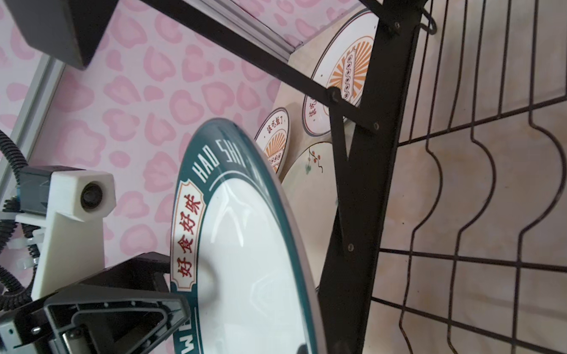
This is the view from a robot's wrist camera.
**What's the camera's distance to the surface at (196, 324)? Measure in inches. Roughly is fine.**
I'd estimate 8 in.

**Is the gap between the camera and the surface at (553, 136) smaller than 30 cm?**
Yep

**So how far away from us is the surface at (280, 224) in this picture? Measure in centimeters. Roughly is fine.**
Looks like 9 cm.

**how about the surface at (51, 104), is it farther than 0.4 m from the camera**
Yep

